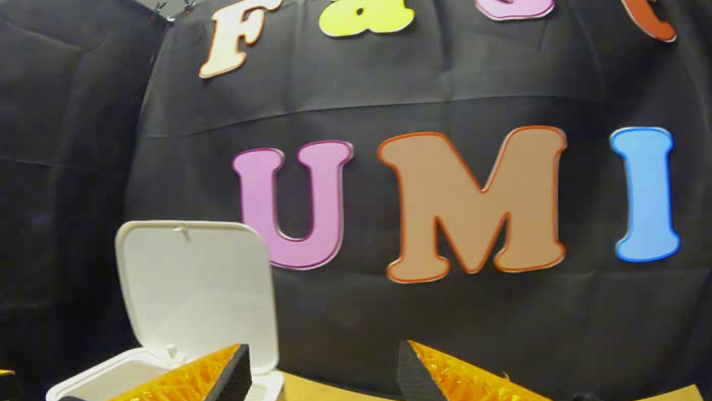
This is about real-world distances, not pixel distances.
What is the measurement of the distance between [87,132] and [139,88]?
237mm

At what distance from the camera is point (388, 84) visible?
0.65 m

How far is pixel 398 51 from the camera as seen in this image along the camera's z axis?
0.65 m

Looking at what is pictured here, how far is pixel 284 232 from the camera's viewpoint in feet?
2.26

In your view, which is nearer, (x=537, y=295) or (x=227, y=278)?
(x=227, y=278)

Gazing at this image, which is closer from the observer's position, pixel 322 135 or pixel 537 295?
pixel 537 295

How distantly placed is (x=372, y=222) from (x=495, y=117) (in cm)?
31.2

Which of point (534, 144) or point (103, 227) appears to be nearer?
point (534, 144)

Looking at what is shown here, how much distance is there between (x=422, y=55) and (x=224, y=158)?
0.52 m

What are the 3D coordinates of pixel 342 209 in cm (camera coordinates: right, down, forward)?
(-2.6, 1.9, 64.2)

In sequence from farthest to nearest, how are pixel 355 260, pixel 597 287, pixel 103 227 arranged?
pixel 103 227 → pixel 355 260 → pixel 597 287

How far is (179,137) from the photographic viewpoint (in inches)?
31.48

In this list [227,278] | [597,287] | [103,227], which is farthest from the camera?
[103,227]

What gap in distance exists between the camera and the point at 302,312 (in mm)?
653

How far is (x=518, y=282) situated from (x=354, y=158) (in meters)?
0.39

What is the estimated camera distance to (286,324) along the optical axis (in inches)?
26.23

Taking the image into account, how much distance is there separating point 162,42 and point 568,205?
125.8 cm

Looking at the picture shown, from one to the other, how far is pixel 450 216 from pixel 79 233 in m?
0.96

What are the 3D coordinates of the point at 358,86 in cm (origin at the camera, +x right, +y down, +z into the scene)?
(1.1, -27.2, 67.0)

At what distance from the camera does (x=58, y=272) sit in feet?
2.26

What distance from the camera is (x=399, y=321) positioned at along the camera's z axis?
573 millimetres

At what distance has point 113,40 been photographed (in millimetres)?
754

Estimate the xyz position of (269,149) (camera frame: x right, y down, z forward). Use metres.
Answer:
(-0.188, -0.132, 0.723)
